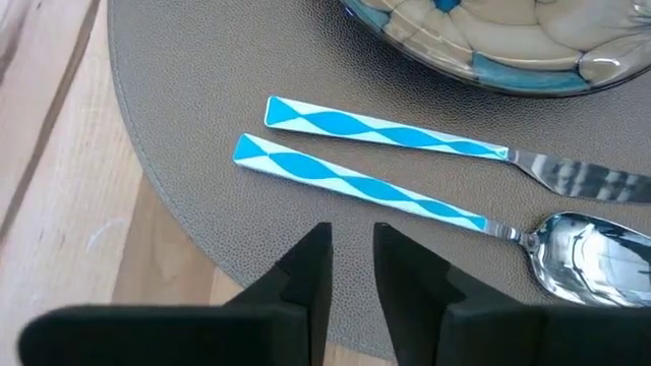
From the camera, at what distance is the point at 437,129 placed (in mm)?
168

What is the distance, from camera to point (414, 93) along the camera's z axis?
171 millimetres

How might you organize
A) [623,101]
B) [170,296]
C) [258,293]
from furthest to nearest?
[623,101], [170,296], [258,293]

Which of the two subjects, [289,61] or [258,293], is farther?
[289,61]

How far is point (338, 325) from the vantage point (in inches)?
6.00

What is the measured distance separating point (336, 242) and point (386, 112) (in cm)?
7.0

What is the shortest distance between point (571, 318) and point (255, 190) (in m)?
0.139

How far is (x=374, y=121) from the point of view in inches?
6.41

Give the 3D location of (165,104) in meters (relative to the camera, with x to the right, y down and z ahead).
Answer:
(-0.079, -0.039, 0.164)

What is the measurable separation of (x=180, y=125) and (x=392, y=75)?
4.34 inches

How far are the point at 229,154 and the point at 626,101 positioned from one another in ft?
0.688

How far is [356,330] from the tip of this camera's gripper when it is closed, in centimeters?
6.6

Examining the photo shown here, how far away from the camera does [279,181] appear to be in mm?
161

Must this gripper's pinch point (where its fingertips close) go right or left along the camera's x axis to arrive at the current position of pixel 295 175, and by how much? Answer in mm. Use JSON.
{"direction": "left", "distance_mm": 24}

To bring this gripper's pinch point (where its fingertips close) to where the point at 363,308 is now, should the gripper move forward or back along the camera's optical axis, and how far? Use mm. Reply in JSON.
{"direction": "forward", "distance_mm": 45}

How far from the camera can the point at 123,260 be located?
6.01 inches

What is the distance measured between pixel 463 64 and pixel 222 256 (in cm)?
14.2

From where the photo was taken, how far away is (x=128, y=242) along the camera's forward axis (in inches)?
6.06

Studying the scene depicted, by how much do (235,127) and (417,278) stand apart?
12.3 cm

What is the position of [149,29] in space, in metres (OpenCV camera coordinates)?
(-0.091, -0.079, 0.170)

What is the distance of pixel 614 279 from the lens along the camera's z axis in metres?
0.145

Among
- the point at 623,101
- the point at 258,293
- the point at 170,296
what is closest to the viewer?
the point at 258,293

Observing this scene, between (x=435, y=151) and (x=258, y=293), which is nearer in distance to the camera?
(x=258, y=293)

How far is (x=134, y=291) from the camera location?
151 mm

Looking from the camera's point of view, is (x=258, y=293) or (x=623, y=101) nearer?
(x=258, y=293)

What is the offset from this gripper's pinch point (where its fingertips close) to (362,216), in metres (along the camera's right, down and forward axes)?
(0.008, -0.002, 0.051)

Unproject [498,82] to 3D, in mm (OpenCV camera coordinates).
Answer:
(78, -44, 145)
